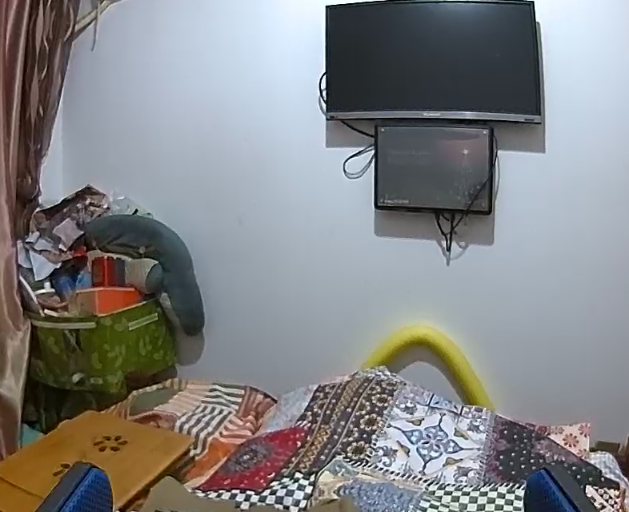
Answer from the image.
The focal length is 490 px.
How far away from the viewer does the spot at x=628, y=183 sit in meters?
1.39
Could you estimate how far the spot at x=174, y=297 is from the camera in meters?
1.84
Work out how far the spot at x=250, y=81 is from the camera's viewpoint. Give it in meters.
1.81
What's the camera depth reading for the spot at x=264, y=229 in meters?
1.83
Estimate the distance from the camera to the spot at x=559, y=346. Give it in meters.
1.52
